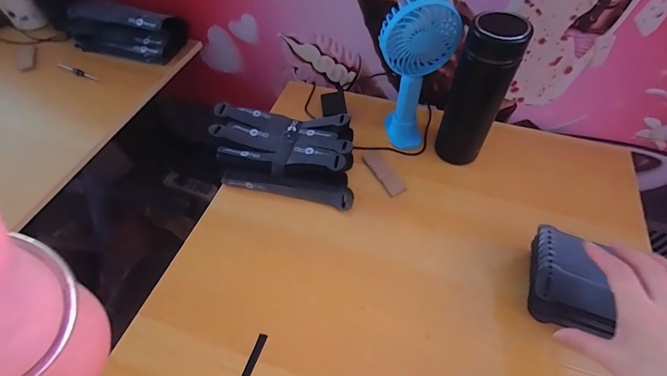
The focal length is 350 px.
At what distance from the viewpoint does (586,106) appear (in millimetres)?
574

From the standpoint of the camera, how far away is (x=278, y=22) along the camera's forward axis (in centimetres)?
65.7

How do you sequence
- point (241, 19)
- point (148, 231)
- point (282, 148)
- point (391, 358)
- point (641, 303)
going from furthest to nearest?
point (148, 231), point (241, 19), point (282, 148), point (391, 358), point (641, 303)

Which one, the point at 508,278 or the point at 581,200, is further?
the point at 581,200

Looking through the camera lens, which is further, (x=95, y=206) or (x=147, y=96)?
(x=95, y=206)

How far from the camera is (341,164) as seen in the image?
494mm

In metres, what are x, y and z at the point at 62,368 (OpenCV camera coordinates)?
(-0.148, 0.099, 0.190)

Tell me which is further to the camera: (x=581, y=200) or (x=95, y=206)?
(x=95, y=206)

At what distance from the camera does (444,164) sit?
0.561m

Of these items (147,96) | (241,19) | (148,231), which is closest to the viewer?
(147,96)

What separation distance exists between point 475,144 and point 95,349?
0.507 m

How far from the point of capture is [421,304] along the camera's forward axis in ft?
1.501

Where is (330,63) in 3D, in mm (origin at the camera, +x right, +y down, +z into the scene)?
(-6, -243, 678)

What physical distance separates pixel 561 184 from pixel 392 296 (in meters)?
0.338

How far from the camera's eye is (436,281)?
462mm

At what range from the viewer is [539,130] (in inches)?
23.90

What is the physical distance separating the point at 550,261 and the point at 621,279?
8.3cm

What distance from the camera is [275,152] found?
1.728 ft

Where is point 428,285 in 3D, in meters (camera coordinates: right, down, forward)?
(0.126, 0.130, 0.461)

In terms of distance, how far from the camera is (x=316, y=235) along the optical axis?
49.0cm

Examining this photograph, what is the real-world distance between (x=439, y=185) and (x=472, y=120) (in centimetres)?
10.3

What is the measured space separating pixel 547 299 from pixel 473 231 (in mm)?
126

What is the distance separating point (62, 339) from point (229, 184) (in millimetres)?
411
